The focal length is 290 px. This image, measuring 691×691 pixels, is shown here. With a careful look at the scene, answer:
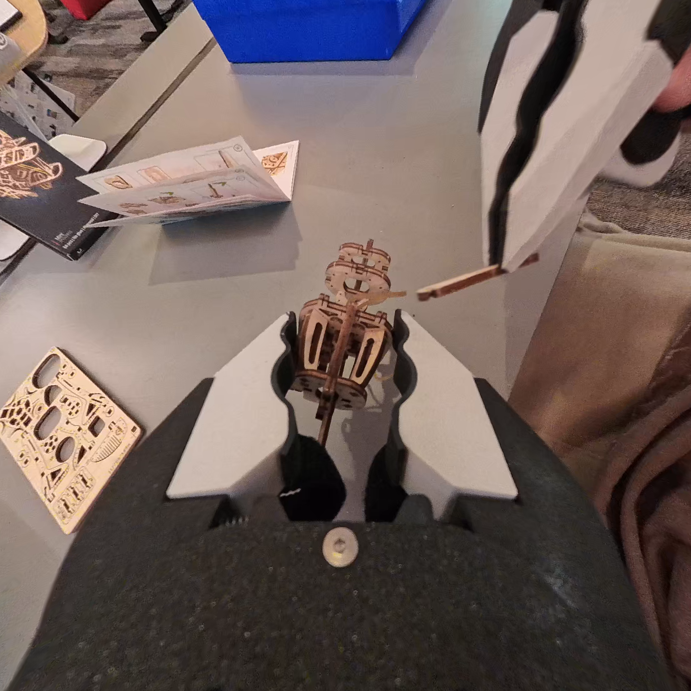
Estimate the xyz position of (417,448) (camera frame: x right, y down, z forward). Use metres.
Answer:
(0.018, 0.025, 0.071)

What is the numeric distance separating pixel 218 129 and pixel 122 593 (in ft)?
1.592

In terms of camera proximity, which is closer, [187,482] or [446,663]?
[446,663]

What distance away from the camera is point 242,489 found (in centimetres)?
6.3

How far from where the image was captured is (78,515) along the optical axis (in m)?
0.224

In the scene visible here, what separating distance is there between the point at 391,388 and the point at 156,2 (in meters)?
4.072

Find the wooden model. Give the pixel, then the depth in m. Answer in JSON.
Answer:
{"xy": [342, 347], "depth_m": 0.116}

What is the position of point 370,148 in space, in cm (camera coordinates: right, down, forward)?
(2.6, -20.4, 30.0)

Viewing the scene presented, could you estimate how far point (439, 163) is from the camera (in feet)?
0.887

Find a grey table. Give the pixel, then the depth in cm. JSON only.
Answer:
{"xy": [392, 149], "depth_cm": 29.2}

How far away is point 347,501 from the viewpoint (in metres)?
0.187

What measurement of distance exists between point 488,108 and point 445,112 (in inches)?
8.25

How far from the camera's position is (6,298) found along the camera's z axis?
1.187 feet

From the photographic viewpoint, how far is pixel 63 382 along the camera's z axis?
279mm

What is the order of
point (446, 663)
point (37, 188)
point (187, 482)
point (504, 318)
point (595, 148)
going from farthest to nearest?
point (37, 188), point (504, 318), point (595, 148), point (187, 482), point (446, 663)

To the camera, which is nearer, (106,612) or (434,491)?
(106,612)

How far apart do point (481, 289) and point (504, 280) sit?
0.017 meters

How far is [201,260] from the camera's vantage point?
0.302 metres

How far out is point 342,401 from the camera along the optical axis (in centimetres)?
12.6
